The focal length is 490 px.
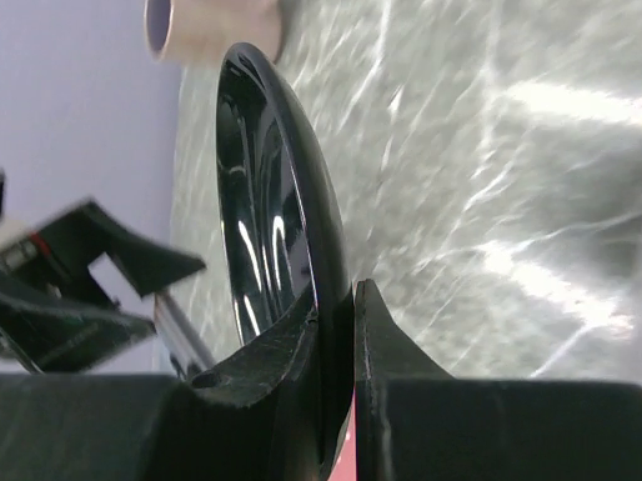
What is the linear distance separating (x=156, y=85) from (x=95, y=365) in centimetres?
55.3

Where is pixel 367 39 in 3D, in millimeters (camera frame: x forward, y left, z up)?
(398, -39, 166)

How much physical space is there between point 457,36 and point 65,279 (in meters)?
0.357

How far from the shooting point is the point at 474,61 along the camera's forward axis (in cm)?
31.1

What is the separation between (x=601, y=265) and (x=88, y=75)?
73.7 centimetres

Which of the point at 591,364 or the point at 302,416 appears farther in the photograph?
the point at 591,364

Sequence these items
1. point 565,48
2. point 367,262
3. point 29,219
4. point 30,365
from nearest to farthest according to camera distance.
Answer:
point 565,48
point 30,365
point 367,262
point 29,219

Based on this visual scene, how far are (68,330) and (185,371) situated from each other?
1.477ft

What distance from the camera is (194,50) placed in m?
0.472

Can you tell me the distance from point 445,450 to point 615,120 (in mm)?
266

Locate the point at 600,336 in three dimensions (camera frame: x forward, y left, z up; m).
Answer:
(0.255, -0.152, -0.052)

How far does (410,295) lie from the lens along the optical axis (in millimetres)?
378

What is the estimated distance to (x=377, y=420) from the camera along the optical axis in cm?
3.2

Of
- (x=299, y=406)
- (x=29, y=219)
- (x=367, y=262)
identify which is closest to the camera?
(x=299, y=406)

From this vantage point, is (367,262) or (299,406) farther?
(367,262)

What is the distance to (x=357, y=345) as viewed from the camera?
3.69 inches

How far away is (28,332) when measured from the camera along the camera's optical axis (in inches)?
13.73

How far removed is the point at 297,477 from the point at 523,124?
272 millimetres

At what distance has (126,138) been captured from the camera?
0.796 metres

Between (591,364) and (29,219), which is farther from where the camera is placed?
(29,219)

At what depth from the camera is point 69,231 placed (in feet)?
1.393

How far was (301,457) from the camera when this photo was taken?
6.7 cm

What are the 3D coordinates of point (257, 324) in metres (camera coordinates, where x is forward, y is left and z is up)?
(0.239, 0.030, -0.040)
